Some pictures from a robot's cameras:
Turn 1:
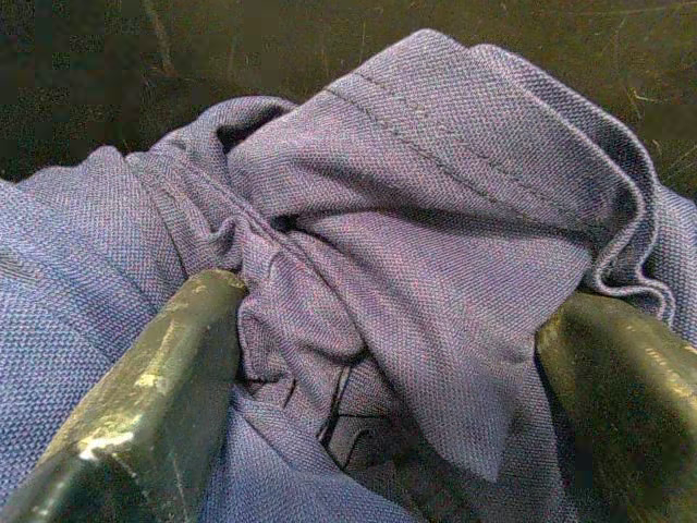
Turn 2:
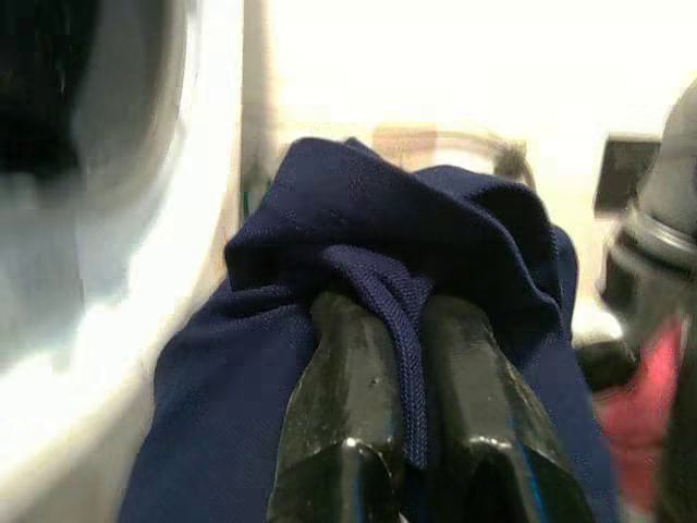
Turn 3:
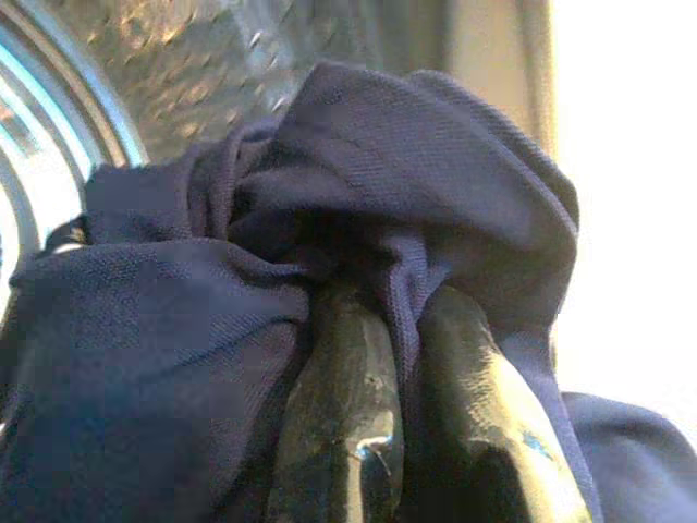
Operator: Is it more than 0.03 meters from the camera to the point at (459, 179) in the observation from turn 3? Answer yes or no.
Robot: yes
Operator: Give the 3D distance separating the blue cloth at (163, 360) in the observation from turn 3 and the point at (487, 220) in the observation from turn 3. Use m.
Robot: 0.058 meters
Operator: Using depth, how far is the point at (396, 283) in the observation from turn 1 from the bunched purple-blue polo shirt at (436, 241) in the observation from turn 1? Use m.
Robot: 0.013 meters
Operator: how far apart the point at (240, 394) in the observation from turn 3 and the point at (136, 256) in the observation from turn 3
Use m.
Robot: 0.029 meters
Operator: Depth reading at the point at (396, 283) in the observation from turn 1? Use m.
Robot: 0.086 meters
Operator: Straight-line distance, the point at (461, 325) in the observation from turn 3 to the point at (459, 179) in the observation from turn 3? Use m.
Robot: 0.024 meters
